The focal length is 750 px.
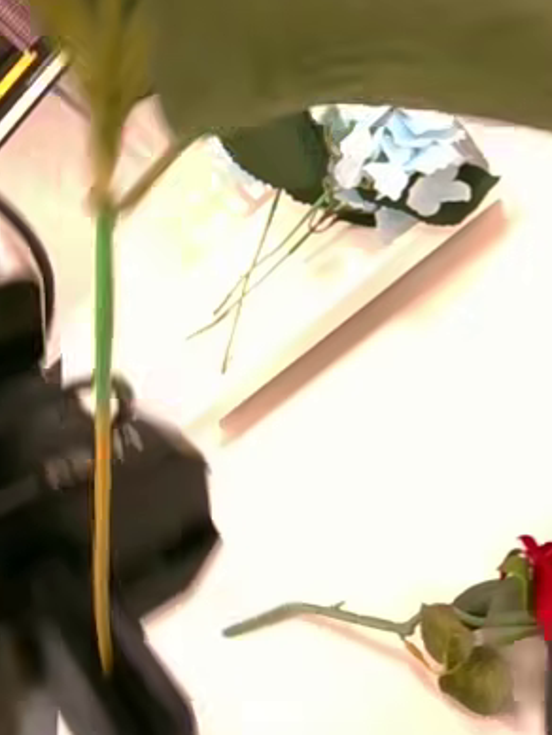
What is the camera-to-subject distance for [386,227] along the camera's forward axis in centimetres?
57.4

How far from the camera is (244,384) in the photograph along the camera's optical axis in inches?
24.13

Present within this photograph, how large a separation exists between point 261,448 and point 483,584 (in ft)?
0.800

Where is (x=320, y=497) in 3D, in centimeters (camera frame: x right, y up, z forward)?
(3.1, -9.1, 53.9)

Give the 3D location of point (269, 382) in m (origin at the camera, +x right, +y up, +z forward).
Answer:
(-0.006, -0.012, 0.646)

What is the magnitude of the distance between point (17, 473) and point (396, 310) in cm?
42.3

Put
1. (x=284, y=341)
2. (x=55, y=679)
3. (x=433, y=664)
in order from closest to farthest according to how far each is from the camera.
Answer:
1. (x=55, y=679)
2. (x=433, y=664)
3. (x=284, y=341)

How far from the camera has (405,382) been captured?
0.538m

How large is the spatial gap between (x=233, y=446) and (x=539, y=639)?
0.308 meters

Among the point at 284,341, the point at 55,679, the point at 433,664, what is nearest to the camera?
the point at 55,679

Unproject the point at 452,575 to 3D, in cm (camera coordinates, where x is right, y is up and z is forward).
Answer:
(10.0, -11.7, 43.9)

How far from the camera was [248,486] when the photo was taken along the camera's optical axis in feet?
1.960

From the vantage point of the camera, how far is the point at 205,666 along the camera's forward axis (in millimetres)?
535

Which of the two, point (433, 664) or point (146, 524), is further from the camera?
point (433, 664)

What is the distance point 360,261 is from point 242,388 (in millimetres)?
145

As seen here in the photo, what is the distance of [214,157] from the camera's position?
2.448 ft

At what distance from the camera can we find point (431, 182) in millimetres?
517

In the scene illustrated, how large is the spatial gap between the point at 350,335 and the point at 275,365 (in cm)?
6.6

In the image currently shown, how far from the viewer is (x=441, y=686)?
0.403m

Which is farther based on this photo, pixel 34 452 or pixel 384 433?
pixel 384 433

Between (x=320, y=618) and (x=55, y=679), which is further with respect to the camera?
(x=320, y=618)

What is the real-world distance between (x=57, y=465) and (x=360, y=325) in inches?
16.65

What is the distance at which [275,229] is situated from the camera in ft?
2.477
